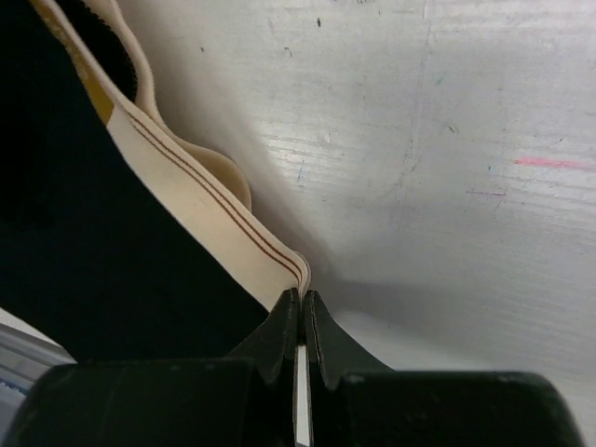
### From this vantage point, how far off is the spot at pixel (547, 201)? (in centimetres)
11.1 centimetres

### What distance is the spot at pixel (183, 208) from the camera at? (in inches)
5.9 inches

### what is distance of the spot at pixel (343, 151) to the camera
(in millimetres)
128 millimetres

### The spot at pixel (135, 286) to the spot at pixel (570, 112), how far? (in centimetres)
20.1 centimetres

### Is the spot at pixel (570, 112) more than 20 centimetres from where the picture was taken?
No

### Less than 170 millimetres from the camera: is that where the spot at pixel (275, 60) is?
Yes

